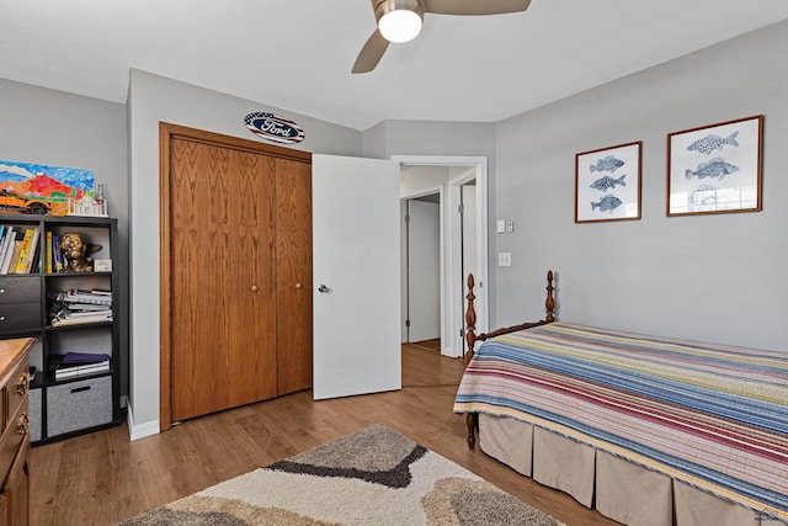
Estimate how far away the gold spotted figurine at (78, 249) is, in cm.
255.3
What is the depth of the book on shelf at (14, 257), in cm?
235.0
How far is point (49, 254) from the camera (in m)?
2.459
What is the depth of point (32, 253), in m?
2.388
